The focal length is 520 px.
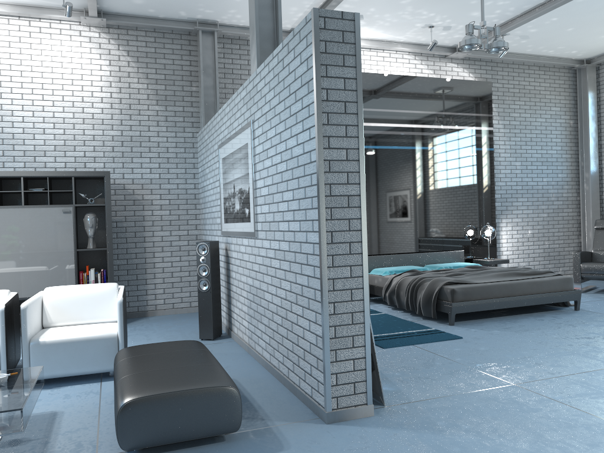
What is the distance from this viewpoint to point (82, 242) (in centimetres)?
664

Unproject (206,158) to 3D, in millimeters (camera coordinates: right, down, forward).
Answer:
(-1237, -879, 6750)

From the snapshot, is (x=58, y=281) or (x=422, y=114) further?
(x=422, y=114)

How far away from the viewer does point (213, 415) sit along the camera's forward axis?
288cm

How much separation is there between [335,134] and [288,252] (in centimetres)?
98

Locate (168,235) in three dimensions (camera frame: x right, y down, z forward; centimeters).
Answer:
(-184, 12, 722)

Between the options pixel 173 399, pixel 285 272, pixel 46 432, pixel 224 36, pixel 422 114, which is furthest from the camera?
pixel 422 114

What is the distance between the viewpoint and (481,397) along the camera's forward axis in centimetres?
351

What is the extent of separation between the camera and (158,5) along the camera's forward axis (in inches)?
258

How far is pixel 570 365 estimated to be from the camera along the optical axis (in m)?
4.17

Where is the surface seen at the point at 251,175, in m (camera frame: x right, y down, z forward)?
(-0.44, -0.45, 4.57)

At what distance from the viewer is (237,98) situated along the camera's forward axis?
5030 millimetres

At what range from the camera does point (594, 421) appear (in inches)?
120

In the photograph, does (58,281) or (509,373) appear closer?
(509,373)

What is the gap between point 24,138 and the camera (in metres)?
6.62

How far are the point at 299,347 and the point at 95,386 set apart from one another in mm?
1704

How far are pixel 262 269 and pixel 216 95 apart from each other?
12.0 feet

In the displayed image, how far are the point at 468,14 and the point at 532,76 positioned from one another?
291 cm

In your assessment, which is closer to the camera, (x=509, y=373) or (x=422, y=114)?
(x=509, y=373)

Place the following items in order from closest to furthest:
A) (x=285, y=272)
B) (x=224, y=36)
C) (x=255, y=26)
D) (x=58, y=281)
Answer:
(x=285, y=272), (x=255, y=26), (x=58, y=281), (x=224, y=36)

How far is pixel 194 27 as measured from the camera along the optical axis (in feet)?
23.0

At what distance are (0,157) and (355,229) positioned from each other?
533 centimetres

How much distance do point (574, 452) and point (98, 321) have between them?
383 cm
